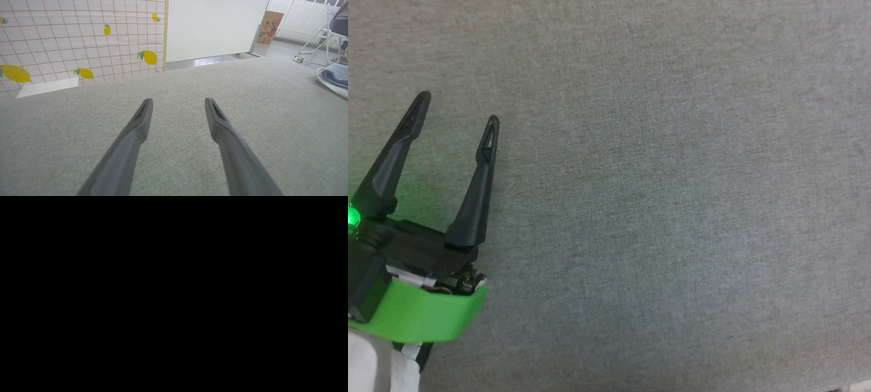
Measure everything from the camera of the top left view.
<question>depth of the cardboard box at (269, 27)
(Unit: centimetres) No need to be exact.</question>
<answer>Roughly 221cm.</answer>
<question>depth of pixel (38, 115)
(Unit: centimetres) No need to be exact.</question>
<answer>Roughly 16cm.</answer>
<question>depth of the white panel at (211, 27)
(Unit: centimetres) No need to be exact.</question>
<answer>Roughly 109cm.</answer>
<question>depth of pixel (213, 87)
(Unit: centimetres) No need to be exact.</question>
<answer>Roughly 24cm.</answer>
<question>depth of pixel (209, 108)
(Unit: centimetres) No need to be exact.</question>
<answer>Roughly 10cm.</answer>
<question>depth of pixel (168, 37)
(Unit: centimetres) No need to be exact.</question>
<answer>Roughly 94cm.</answer>
